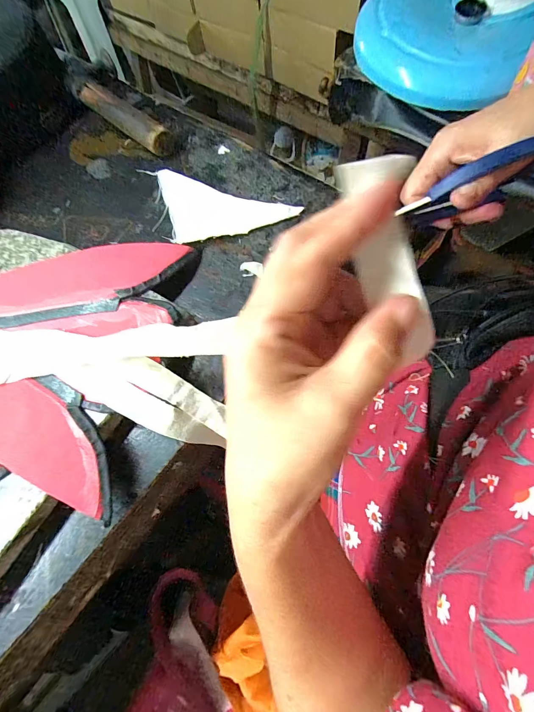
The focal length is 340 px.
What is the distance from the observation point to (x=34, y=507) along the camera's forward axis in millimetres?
234

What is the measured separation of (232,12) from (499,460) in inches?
41.00

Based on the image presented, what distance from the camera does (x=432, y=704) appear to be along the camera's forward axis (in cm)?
16.3

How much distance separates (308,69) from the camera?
2.386 feet

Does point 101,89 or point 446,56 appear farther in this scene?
point 446,56

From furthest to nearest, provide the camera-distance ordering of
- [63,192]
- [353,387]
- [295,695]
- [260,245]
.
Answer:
[63,192]
[260,245]
[295,695]
[353,387]

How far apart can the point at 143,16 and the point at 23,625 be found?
1.434 m

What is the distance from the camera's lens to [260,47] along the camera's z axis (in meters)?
0.778

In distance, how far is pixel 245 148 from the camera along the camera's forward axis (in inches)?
14.30

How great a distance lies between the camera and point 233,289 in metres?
0.304

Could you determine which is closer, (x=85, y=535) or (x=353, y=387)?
(x=353, y=387)

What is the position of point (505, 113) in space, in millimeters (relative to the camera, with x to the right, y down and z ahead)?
(159, -162, 226)

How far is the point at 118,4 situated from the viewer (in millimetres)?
1045

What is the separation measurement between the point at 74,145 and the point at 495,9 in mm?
593

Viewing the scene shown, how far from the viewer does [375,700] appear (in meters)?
0.190

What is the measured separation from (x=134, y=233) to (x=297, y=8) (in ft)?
2.153

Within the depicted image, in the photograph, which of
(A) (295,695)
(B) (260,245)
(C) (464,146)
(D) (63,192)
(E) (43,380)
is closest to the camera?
(A) (295,695)

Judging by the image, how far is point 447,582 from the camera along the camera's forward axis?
0.178 meters

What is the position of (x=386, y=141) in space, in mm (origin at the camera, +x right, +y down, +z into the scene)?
(198, -354, 561)

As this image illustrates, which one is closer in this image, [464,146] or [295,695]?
[295,695]

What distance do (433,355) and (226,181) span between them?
0.267 meters

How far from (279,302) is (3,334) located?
27.3cm

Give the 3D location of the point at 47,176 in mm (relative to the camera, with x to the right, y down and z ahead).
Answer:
(-251, -205, 388)
